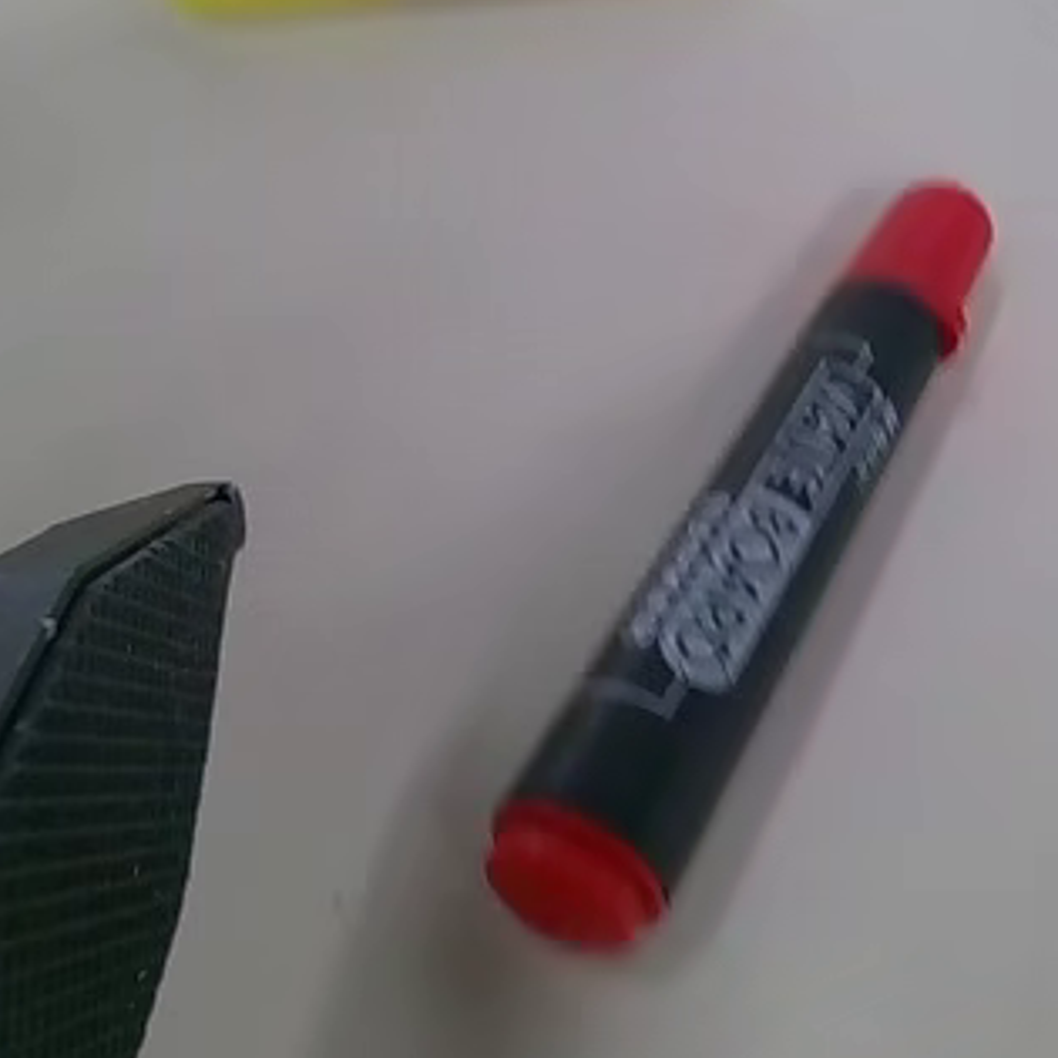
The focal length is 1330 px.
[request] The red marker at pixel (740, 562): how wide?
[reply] 1.8 cm.
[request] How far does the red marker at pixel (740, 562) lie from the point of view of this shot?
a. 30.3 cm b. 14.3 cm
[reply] b
